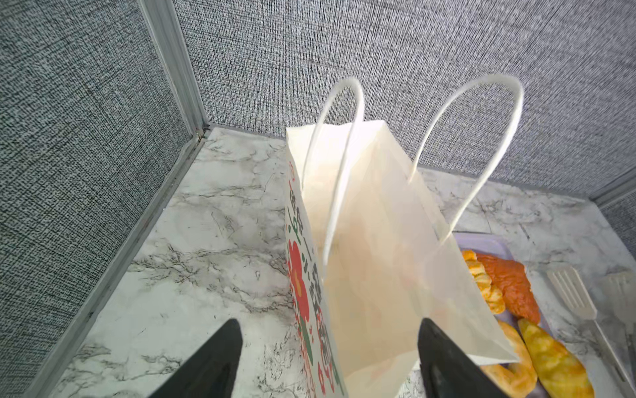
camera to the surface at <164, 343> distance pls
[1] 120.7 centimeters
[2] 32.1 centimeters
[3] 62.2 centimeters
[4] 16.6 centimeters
2
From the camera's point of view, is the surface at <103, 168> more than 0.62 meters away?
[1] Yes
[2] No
2
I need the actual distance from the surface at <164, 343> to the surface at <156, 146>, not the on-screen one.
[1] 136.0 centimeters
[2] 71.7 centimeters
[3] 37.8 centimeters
3
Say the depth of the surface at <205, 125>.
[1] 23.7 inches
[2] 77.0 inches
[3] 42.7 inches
1
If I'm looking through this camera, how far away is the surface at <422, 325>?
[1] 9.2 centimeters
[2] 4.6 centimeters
1
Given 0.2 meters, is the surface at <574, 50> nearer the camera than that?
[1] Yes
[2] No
2
